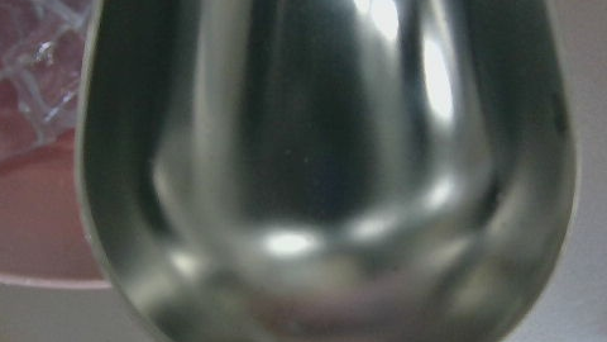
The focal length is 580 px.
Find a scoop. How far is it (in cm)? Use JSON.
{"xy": [328, 151], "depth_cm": 12.8}
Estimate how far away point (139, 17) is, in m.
0.120
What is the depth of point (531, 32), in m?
0.121
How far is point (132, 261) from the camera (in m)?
0.116
